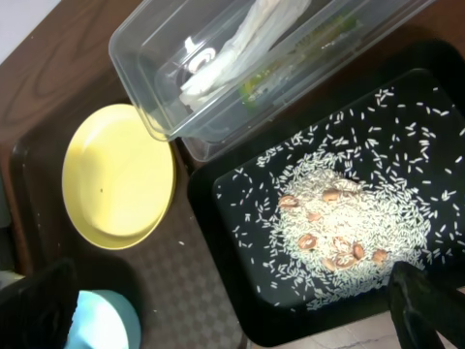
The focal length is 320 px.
How much should the hand move in the plane normal to the approach direction to point right at the black tray at (430, 64), in inches?
6.9 inches to the right; 1.7 inches up.
Guess how far the black tray at (430, 64) is from the lens. Answer in inches.
10.8 inches.
